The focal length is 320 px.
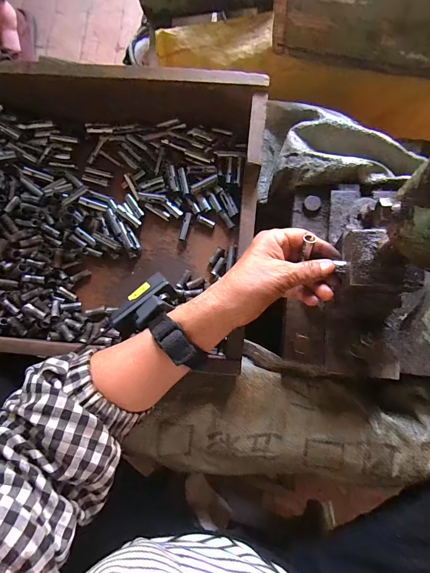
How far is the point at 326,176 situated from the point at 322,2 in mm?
226

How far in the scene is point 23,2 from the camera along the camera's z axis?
1096mm

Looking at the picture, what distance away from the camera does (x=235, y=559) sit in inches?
12.39

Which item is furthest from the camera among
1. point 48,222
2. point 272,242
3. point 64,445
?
point 48,222

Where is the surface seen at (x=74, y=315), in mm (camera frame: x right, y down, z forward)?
(-181, 37, 414)

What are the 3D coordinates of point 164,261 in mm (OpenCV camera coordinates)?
(-67, -33, 426)

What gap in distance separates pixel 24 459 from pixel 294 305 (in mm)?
291

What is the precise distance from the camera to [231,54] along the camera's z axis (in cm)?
50.0

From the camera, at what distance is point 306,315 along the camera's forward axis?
1.199 ft

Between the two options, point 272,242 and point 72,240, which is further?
point 72,240

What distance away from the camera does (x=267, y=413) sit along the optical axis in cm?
38.2

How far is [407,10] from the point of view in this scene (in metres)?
0.375

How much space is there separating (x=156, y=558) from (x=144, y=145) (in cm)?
46.0

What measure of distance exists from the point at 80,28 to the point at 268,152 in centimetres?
99.0

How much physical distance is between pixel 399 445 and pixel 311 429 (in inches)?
3.70

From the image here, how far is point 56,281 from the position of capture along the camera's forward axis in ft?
1.352

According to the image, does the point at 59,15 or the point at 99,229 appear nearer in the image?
the point at 99,229

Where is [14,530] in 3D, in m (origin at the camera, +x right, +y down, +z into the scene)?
(-0.128, 0.156, 0.206)

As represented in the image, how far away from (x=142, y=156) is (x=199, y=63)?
0.202 m

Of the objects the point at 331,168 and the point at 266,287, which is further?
the point at 331,168

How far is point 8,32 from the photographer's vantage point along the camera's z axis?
3.157ft

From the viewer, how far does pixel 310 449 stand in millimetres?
373

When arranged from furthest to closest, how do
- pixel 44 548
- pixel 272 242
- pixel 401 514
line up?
pixel 401 514, pixel 272 242, pixel 44 548
